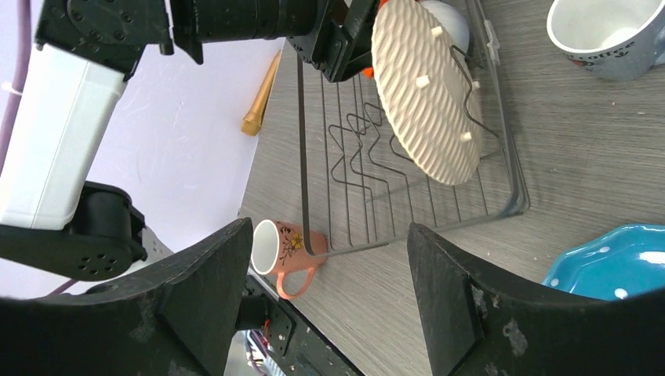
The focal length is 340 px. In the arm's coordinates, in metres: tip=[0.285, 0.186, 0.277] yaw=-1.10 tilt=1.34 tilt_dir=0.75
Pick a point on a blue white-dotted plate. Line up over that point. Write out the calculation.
Blue white-dotted plate: pixel (610, 269)
Going straight down, the gripper lands at: (545, 267)
Gap right in the image ≈ 0.050 m
Gap up in the image ≈ -0.007 m
Image right, in the arm's axes = (cos(yaw), sin(yaw)) = (cos(-1.10), sin(-1.10)) = (0.454, -0.891)
Image up, in the arm's axes = (-sin(yaw), cos(yaw)) = (0.891, 0.454)
Move = gap right × image right + gap up × image up = 0.050 × (0.454, -0.891) + (-0.007) × (0.891, 0.454) = (0.016, -0.048) m
New position = tip + move = (0.285, 0.186) + (0.016, -0.048) = (0.301, 0.138) m
Distance to move = √(0.016² + (-0.048)²) = 0.051 m
Lined up before moving (within 0.02 m)? 0.051 ≥ 0.02, so no
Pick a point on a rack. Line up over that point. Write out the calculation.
Rack: pixel (384, 196)
Going straight down, the gripper lands at: (545, 267)
Gap right in the image ≈ -0.186 m
Gap up in the image ≈ 0.113 m
Image right, in the arm's axes = (cos(yaw), sin(yaw)) = (cos(-1.10), sin(-1.10)) = (0.454, -0.891)
Image up, in the arm's axes = (-sin(yaw), cos(yaw)) = (0.891, 0.454)
Move = gap right × image right + gap up × image up = -0.186 × (0.454, -0.891) + 0.113 × (0.891, 0.454) = (0.016, 0.217) m
New position = tip + move = (0.285, 0.186) + (0.016, 0.217) = (0.301, 0.403) m
Distance to move = √(0.016² + 0.217²) = 0.218 m
Lined up before moving (within 0.02 m)? 0.218 ≥ 0.02, so no
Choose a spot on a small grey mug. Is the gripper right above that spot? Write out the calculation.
Small grey mug: pixel (605, 33)
Going straight down, the gripper lands at: (545, 267)
Gap right in the image ≈ 0.092 m
Gap up in the image ≈ 0.190 m
Image right, in the arm's axes = (cos(yaw), sin(yaw)) = (cos(-1.10), sin(-1.10)) = (0.454, -0.891)
Image up, in the arm's axes = (-sin(yaw), cos(yaw)) = (0.891, 0.454)
Move = gap right × image right + gap up × image up = 0.092 × (0.454, -0.891) + 0.190 × (0.891, 0.454) = (0.211, 0.004) m
New position = tip + move = (0.285, 0.186) + (0.211, 0.004) = (0.496, 0.190) m
Distance to move = √(0.211² + 0.004²) = 0.211 m
Lined up (within 0.02 m)? 0.211 ≥ 0.02, so no
